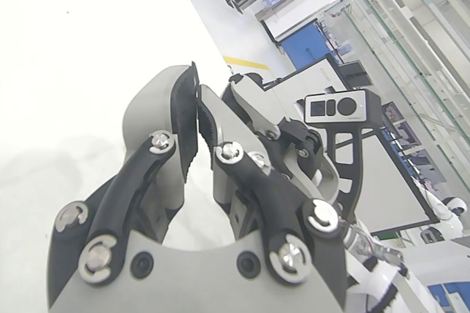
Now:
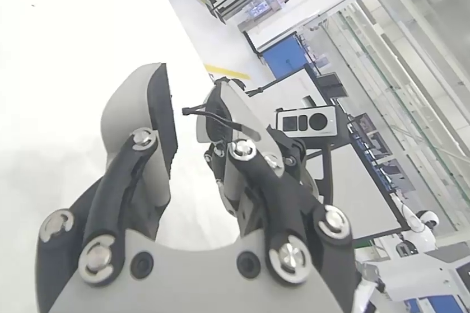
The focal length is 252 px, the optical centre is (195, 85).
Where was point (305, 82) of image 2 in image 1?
[327, 71]
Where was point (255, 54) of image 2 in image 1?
[273, 44]
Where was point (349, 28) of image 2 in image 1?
[375, 12]
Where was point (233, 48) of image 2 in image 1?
[251, 39]
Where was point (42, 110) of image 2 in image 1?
[73, 108]
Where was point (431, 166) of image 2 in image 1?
[464, 156]
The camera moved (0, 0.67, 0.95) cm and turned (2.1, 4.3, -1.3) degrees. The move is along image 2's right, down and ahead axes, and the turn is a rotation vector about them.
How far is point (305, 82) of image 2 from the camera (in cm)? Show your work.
In image 1: (327, 71)
Lens distortion: small
Without the rotation = (327, 71) rotated by (-2.1, -4.3, 1.3) degrees = (304, 83)
Shift in x = 304 - 305 = -1 px, too small to triangulate
Estimated depth ≈ 93.9 cm
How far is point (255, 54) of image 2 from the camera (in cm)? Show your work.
In image 1: (273, 44)
Lens distortion: small
Without the rotation = (273, 44) rotated by (-2.1, -4.3, 1.3) degrees = (253, 56)
Shift in x = 253 - 255 = -2 px, too small to triangulate
Estimated depth ≈ 422.5 cm
